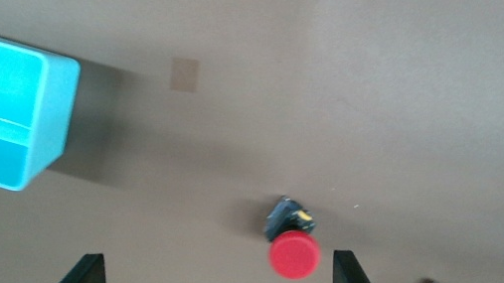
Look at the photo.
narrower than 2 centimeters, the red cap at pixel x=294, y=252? No
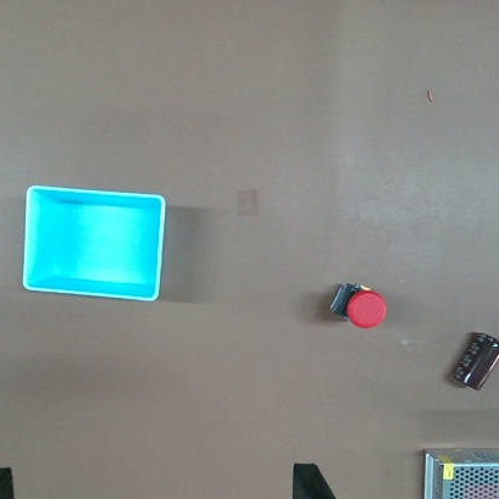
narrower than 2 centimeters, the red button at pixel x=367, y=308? No
